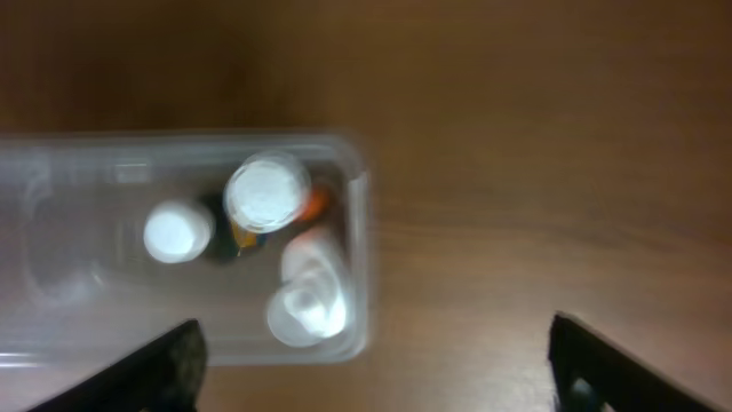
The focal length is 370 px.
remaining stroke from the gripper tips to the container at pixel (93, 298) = 19.3 centimeters
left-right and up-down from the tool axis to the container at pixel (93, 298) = 24.4 centimeters to the left / 14.3 centimeters down
